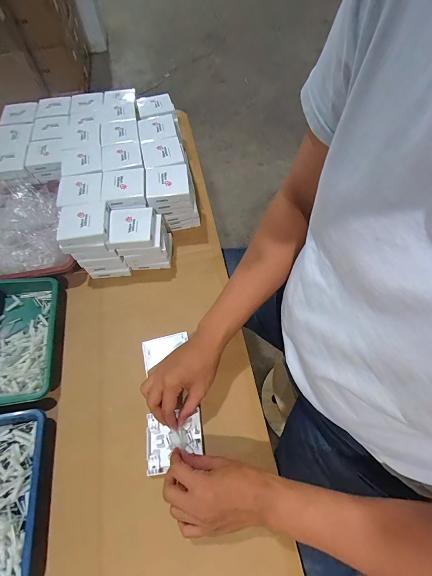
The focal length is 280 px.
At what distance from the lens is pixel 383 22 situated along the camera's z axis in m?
0.20

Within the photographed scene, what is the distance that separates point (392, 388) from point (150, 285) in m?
0.47

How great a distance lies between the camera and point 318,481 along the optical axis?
0.41m

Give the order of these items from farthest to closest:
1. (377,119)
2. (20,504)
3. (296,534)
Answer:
(20,504), (296,534), (377,119)

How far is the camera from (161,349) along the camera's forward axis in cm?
53.1

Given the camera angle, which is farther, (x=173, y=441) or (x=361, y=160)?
(x=173, y=441)

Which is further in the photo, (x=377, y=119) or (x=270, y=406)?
(x=270, y=406)

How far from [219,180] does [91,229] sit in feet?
4.82

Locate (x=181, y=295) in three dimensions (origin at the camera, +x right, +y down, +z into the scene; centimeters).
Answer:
(-7.1, 1.6, 58.4)

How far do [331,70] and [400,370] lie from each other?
279mm

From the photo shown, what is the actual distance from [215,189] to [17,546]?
175.5cm

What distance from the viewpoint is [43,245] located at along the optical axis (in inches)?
22.63

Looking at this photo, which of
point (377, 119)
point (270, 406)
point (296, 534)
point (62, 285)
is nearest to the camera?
point (377, 119)

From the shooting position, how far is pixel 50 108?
2.330 feet

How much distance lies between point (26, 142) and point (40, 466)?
2.192 feet

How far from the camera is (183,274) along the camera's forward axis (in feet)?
2.01

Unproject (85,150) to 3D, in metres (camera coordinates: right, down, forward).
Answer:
(-0.280, -0.295, 0.607)

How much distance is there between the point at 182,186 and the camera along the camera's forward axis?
0.56 metres

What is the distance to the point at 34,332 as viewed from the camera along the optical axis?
53.1 centimetres

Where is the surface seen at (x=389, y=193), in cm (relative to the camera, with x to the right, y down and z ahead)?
(12.7, -7.0, 20.8)

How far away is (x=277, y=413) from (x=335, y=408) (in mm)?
850

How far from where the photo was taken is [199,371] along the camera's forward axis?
0.43 metres

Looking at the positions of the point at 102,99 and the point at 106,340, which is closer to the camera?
the point at 106,340
